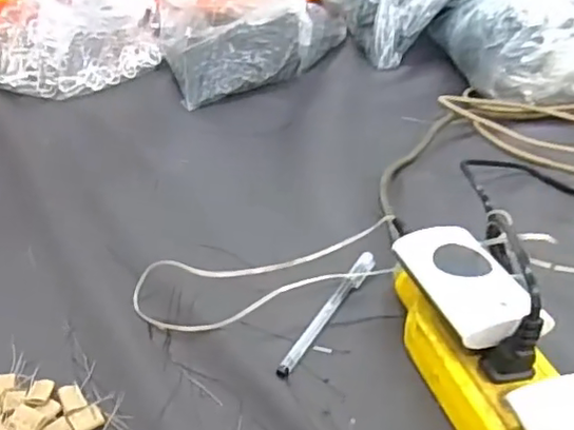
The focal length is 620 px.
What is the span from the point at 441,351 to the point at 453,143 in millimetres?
302

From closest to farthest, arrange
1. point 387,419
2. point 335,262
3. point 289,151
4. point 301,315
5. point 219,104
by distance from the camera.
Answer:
point 387,419 < point 301,315 < point 335,262 < point 289,151 < point 219,104

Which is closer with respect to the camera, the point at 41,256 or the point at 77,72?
the point at 41,256

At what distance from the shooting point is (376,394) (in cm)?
40.8

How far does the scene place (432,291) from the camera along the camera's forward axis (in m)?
0.410

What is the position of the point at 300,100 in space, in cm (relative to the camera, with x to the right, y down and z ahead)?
(0.9, -12.2, 70.5)

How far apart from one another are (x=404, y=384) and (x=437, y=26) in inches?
20.38

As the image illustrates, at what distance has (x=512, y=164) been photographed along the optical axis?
2.055ft

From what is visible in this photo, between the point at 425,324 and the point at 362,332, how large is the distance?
47 mm

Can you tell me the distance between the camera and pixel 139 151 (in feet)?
2.013

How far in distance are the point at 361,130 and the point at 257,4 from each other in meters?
0.203

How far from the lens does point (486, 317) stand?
38.5cm

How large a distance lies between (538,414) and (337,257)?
0.198 metres

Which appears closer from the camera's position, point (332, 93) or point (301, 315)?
point (301, 315)

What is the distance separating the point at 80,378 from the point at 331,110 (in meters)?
0.409

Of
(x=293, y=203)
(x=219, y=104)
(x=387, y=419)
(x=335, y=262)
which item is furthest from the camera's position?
(x=219, y=104)

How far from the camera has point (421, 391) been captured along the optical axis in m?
0.413

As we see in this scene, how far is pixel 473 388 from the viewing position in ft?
1.253

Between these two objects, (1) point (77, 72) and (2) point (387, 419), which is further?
(1) point (77, 72)

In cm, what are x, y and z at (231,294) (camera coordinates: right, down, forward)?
(-4.1, 5.8, 45.1)

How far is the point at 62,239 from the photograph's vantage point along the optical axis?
491 mm

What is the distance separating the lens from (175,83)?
0.717 metres

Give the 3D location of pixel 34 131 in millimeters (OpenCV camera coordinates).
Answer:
(-260, -89, 615)
